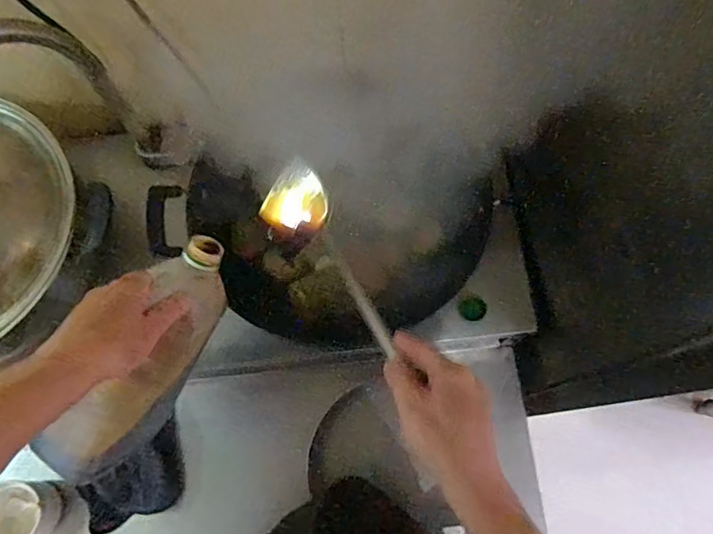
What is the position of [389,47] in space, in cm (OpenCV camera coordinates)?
(4.4, -29.5, 69.8)

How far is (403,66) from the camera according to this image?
0.703 meters

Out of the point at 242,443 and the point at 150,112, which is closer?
the point at 150,112

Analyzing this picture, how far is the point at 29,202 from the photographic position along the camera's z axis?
690 mm

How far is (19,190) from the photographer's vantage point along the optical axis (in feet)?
2.219

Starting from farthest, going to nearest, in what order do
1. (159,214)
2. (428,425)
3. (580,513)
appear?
(580,513) → (159,214) → (428,425)

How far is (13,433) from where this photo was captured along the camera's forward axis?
36.0 cm

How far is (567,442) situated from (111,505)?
49.08 inches

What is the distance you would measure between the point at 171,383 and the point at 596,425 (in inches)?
52.48

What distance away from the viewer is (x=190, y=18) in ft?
2.178

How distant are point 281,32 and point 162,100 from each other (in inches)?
7.25

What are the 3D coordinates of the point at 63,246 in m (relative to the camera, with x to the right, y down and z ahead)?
(-0.346, -0.024, 0.634)

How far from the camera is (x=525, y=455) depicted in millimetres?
777

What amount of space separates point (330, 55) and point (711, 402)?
122.1 centimetres

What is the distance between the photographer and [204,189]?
69.3 cm

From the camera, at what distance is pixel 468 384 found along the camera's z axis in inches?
15.66

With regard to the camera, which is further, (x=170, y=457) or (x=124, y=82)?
(x=170, y=457)

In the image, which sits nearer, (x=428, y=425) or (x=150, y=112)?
(x=428, y=425)

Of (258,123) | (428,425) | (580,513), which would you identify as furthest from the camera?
(580,513)

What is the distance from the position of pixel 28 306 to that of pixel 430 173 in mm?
523

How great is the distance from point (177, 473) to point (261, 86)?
0.575 metres

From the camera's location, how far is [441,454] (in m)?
0.376

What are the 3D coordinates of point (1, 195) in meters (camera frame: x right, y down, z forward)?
(-0.431, -0.087, 0.658)
